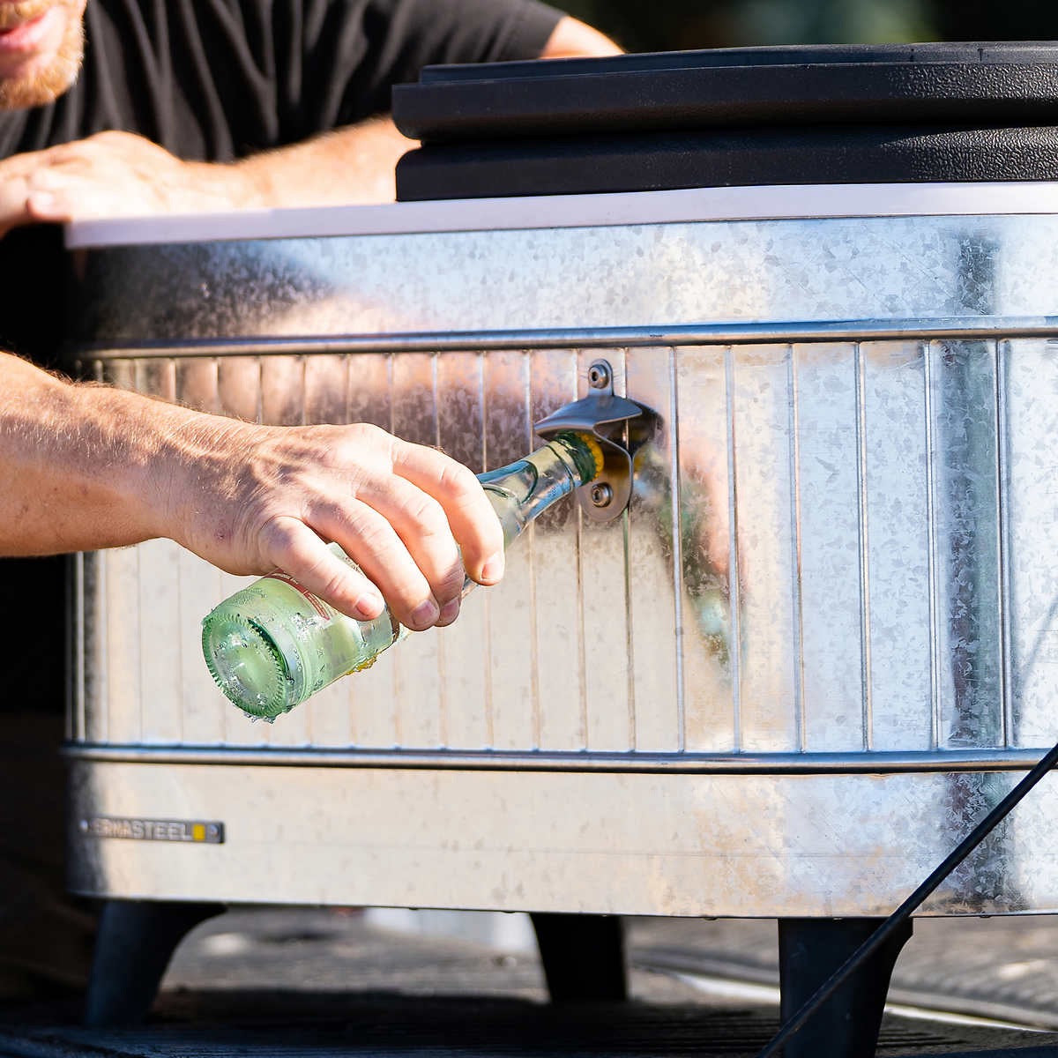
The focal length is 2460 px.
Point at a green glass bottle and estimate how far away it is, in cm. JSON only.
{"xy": [329, 642], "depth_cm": 105.9}
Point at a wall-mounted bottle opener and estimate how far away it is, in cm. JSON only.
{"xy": [612, 440], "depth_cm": 123.6}
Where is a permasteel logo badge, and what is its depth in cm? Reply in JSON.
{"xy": [153, 830], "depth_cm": 135.1}
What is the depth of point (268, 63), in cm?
182.0
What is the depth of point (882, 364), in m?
1.212
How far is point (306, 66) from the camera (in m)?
1.844
